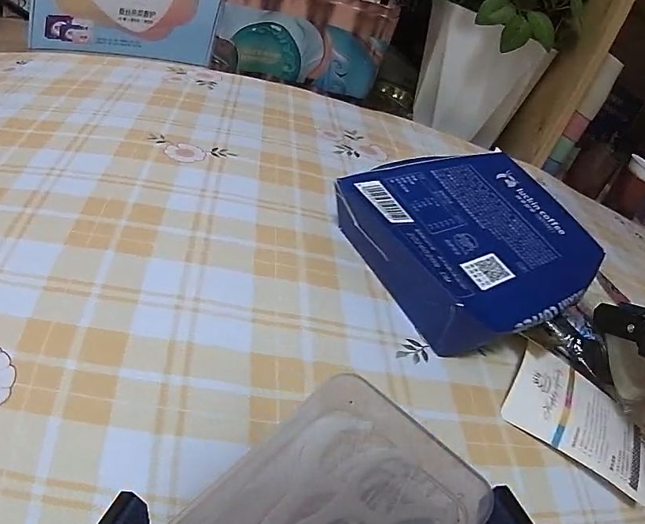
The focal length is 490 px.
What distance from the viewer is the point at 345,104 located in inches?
21.09

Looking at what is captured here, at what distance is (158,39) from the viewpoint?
0.572 m

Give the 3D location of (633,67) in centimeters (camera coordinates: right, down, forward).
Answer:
(64.0, -44.6, 81.5)

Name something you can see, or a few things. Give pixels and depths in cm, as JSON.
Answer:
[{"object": "round table", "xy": [77, 279], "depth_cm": 21.6}]

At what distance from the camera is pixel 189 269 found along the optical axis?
0.246 metres

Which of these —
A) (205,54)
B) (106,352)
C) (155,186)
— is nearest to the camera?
(106,352)

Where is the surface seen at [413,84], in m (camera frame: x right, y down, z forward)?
(0.149, -0.301, 0.766)

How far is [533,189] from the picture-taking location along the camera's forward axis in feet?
1.068

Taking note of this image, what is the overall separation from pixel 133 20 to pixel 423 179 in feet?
1.566

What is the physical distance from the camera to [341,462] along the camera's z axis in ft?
0.400

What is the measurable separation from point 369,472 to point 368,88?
51.6cm

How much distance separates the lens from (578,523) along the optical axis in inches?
7.63

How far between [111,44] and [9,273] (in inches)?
19.18

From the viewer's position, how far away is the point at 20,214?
240 millimetres

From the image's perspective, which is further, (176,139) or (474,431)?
(176,139)

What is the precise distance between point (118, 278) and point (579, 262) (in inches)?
10.64

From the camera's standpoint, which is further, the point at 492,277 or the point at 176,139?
the point at 176,139

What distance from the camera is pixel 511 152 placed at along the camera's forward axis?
0.657m
